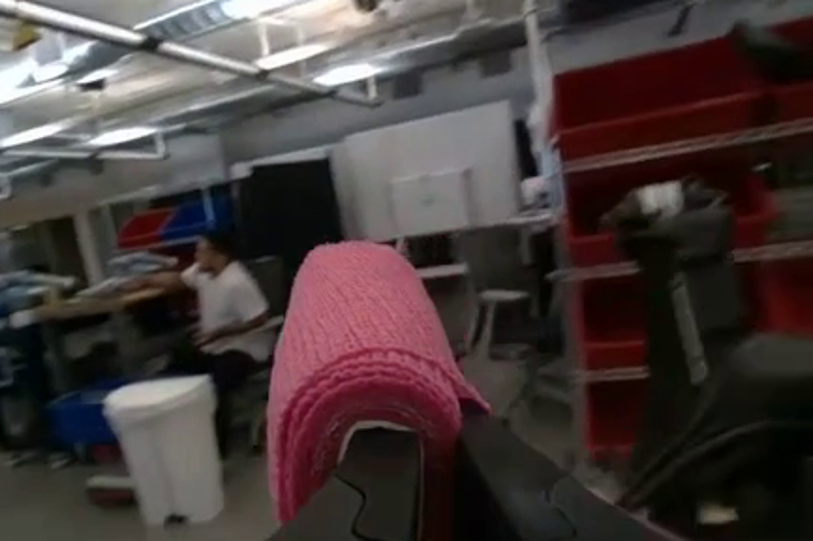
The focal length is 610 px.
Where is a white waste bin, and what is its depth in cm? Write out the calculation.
Position in the image: (171, 451)
Opposite edges: (157, 380), (170, 520)
Size in pixels = sqrt((170 - 157)^2 + (520 - 380)^2) = 141 px
True size: about 61.4 cm
Depth = focal length * true size / size in pixels = 610 * 61.4 / 141 = 265.6 cm
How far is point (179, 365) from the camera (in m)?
3.511
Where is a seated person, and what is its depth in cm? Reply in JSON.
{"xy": [220, 299], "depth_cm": 297.9}
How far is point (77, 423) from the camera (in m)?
3.010
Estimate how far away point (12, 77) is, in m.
4.433
